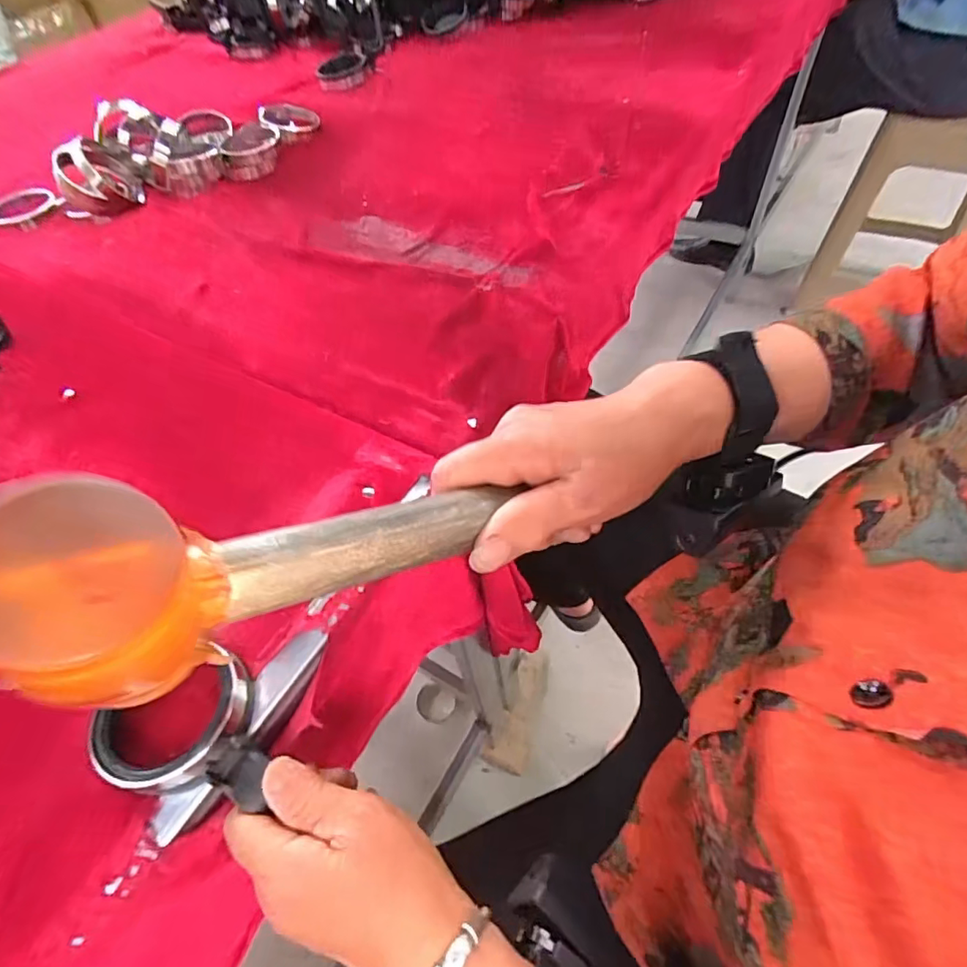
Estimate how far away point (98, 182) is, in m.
0.542
